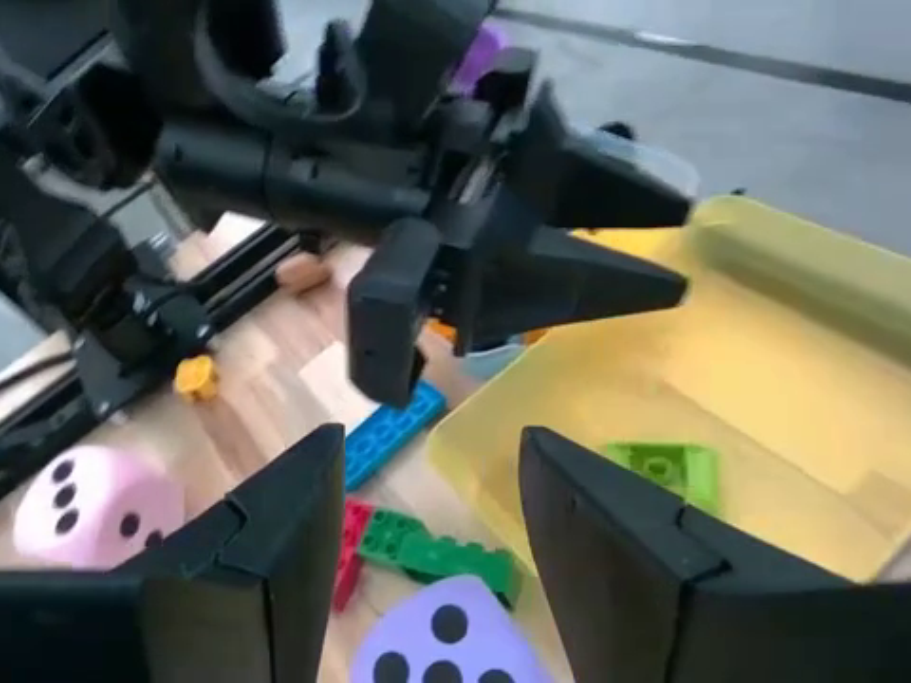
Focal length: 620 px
Input: If this photo were turned upside down, would the green block at (390, 524) show up to the right or left of the pink die at (103, 505)?
A. left
B. right
Output: A. left
Input: To guard the green block at (390, 524) against a sideways collision with the pink die at (103, 505), on which side of the green block at (390, 524) should a bumper go, left or right?
A. right
B. left
Output: B. left
